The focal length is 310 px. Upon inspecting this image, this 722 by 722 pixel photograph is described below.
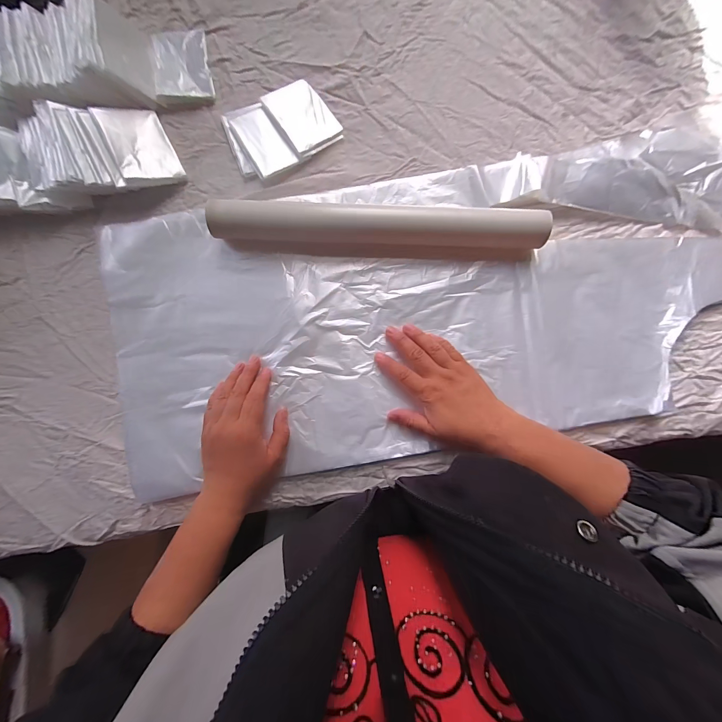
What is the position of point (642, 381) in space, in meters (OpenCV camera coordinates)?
(0.313, 0.023, 0.341)

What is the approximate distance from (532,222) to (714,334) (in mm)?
253

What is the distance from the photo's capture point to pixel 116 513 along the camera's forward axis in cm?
34.6

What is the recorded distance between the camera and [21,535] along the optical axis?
1.130ft

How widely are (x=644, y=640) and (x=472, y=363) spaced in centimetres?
25.0

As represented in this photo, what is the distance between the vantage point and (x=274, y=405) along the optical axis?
342 millimetres

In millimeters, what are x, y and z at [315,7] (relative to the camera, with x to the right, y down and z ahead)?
(-58, -444, 386)

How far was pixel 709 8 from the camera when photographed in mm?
380

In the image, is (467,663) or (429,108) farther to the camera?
(429,108)

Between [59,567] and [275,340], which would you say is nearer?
[275,340]

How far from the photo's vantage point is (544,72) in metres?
0.377

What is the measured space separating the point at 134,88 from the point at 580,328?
1.874ft

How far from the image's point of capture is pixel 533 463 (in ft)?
0.931

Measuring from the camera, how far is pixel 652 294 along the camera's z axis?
1.143 ft

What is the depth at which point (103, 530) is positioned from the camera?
34.9 centimetres

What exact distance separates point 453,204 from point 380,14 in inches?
10.55

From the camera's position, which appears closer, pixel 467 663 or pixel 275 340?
pixel 467 663

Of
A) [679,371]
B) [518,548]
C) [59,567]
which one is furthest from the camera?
[59,567]

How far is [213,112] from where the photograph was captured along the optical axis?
378 mm

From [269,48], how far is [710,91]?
1.784ft

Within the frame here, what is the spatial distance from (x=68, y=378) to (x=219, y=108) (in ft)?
1.205

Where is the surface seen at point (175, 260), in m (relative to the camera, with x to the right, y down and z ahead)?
(-0.211, -0.114, 0.349)

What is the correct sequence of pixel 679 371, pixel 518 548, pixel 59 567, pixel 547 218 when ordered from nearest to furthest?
pixel 518 548, pixel 547 218, pixel 679 371, pixel 59 567
